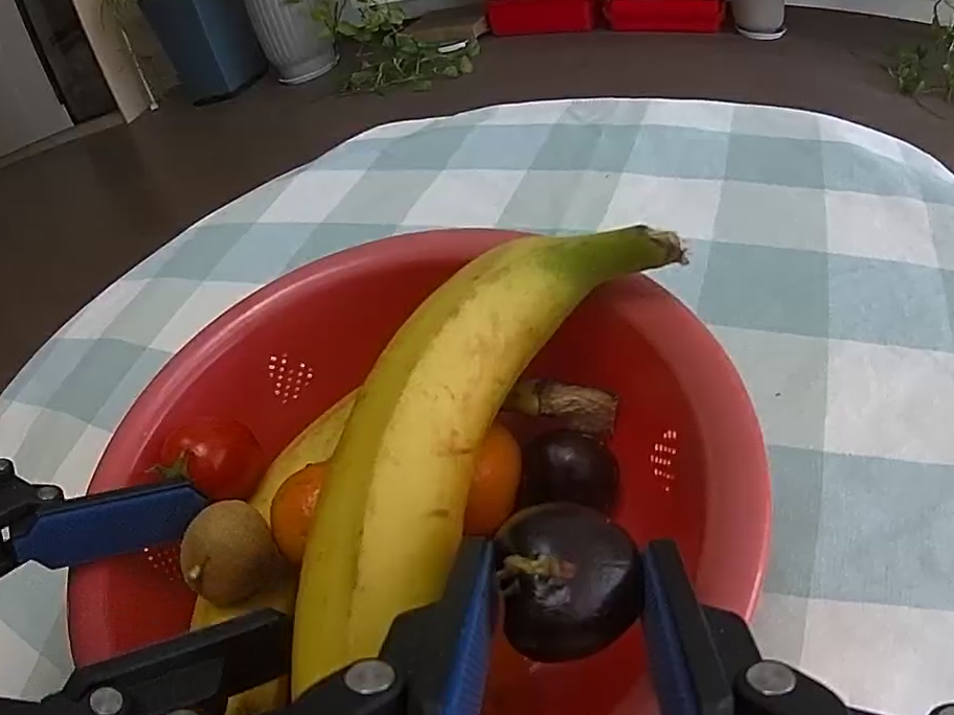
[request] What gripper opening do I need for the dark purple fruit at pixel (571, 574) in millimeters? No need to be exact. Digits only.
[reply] 25
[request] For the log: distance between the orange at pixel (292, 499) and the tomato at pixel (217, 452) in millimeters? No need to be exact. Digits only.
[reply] 38
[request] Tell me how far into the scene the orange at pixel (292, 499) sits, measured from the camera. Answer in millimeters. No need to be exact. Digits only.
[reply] 157
